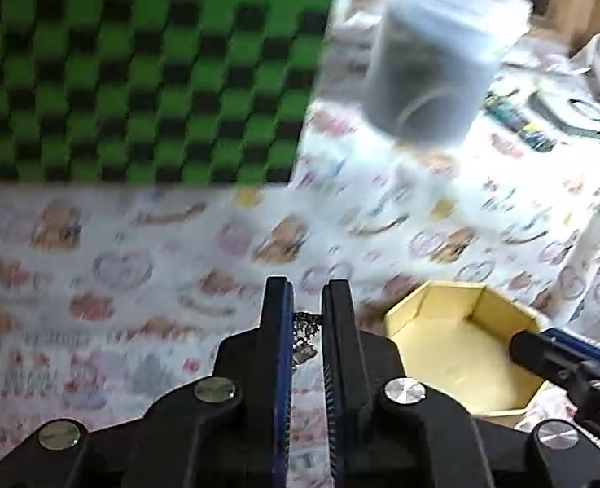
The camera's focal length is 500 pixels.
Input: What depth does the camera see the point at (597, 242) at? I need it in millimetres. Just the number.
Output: 385
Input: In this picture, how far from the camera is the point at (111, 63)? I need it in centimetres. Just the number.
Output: 17.7
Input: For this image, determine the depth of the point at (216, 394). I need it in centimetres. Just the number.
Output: 8.3
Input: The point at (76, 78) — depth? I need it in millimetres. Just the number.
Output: 178
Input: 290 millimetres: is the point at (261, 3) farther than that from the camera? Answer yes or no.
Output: no
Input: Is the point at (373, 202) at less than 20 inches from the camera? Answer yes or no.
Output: yes
